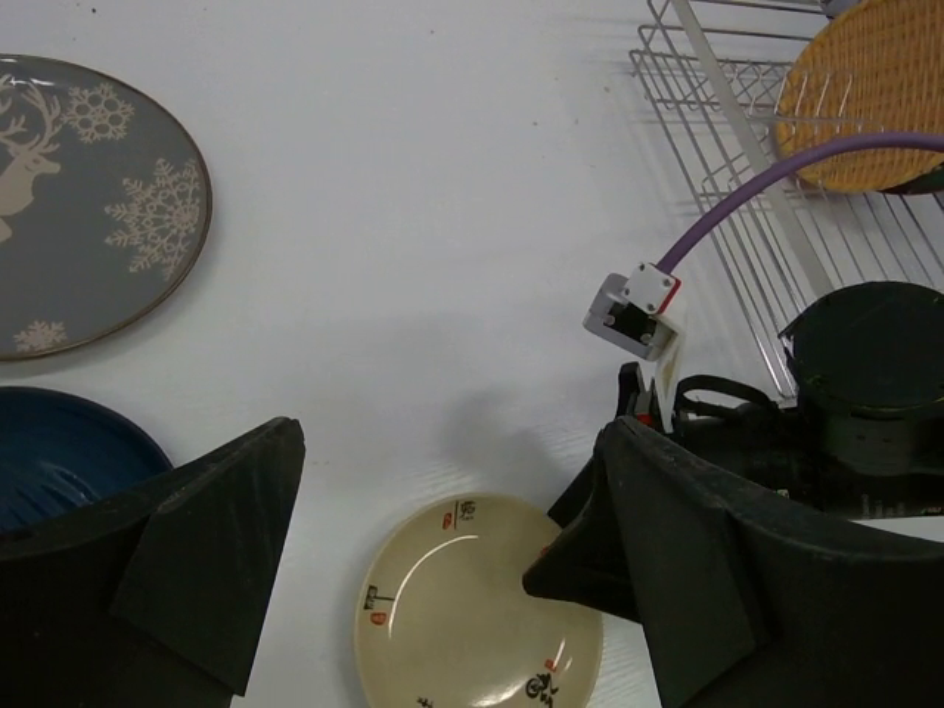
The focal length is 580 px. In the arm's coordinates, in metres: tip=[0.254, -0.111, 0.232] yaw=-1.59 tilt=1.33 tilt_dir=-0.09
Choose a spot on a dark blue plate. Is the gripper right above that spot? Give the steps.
Dark blue plate: pixel (70, 453)
Spot straight below the gripper: (361, 540)
Offset right in the image ≈ -0.156 m
Offset up in the image ≈ 0.034 m
Image right, in the arm's axes = (cos(yaw), sin(yaw)) = (cos(-1.59), sin(-1.59)) = (-0.019, -1.000)
Image up, in the arm's axes = (-sin(yaw), cos(yaw)) = (1.000, -0.019)
Move = offset right * image right + offset up * image up = -0.156 * (-0.019, -1.000) + 0.034 * (1.000, -0.019) = (0.037, 0.155) m
New position = tip + move = (0.254, -0.111) + (0.037, 0.155) = (0.291, 0.044) m
Length of the move = sqrt(0.037^2 + 0.155^2) = 0.159 m
Lined up (within 0.02 m)? 0.159 >= 0.02, so no
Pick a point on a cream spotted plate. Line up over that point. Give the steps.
Cream spotted plate: pixel (450, 634)
Spot straight below the gripper: (361, 540)
Offset right in the image ≈ 0.056 m
Offset up in the image ≈ -0.052 m
Image right, in the arm's axes = (cos(yaw), sin(yaw)) = (cos(-1.59), sin(-1.59)) = (-0.019, -1.000)
Image up, in the arm's axes = (-sin(yaw), cos(yaw)) = (1.000, -0.019)
Move = offset right * image right + offset up * image up = 0.056 * (-0.019, -1.000) + (-0.052) * (1.000, -0.019) = (-0.053, -0.055) m
New position = tip + move = (0.254, -0.111) + (-0.053, -0.055) = (0.201, -0.166) m
Length of the move = sqrt((-0.053)^2 + (-0.055)^2) = 0.076 m
Lined up already (within 0.02 m)? 0.076 >= 0.02, so no
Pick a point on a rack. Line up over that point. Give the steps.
Rack: pixel (801, 242)
Spot straight below the gripper: (361, 540)
Offset right in the image ≈ 0.295 m
Offset up in the image ≈ 0.209 m
Image right, in the arm's axes = (cos(yaw), sin(yaw)) = (cos(-1.59), sin(-1.59)) = (-0.019, -1.000)
Image up, in the arm's axes = (-sin(yaw), cos(yaw)) = (1.000, -0.019)
Move = offset right * image right + offset up * image up = 0.295 * (-0.019, -1.000) + 0.209 * (1.000, -0.019) = (0.203, -0.299) m
New position = tip + move = (0.254, -0.111) + (0.203, -0.299) = (0.457, -0.410) m
Length of the move = sqrt(0.203^2 + (-0.299)^2) = 0.361 m
Lined up already (within 0.02 m)? 0.361 >= 0.02, so no
